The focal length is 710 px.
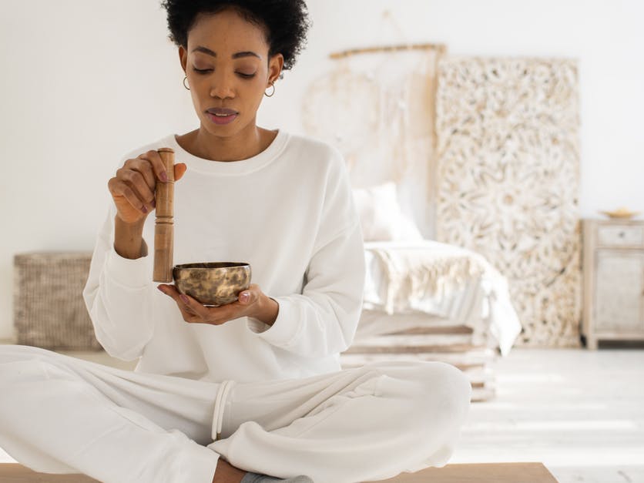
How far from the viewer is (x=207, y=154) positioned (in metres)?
1.71

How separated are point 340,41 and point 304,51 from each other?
0.86 feet

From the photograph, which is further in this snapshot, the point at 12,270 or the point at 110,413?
the point at 12,270

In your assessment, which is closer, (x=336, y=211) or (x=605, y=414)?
(x=336, y=211)

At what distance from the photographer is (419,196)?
4.96 m

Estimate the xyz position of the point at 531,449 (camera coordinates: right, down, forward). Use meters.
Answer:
(0.76, 0.75, 2.55)

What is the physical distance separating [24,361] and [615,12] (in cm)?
470

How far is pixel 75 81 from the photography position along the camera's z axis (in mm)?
4877

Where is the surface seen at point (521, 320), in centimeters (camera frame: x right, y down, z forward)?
(137, 54, 481)

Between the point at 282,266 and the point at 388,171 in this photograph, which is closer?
the point at 282,266

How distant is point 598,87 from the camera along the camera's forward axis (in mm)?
4864

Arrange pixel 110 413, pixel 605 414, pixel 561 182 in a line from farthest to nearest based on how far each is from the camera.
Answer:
pixel 561 182 > pixel 605 414 > pixel 110 413

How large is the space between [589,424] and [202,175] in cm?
202

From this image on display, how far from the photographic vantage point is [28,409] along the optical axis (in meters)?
1.34

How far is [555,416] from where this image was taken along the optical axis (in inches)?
118

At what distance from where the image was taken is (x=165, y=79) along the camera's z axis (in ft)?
16.2

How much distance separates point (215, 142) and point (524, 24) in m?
3.77

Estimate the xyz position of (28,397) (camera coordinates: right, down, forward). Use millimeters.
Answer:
(-538, 286, 1342)

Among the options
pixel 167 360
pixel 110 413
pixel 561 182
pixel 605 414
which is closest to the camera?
pixel 110 413

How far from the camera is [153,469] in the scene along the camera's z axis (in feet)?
4.35

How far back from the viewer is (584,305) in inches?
188

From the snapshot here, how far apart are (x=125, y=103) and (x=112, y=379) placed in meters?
3.75

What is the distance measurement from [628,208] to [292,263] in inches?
154
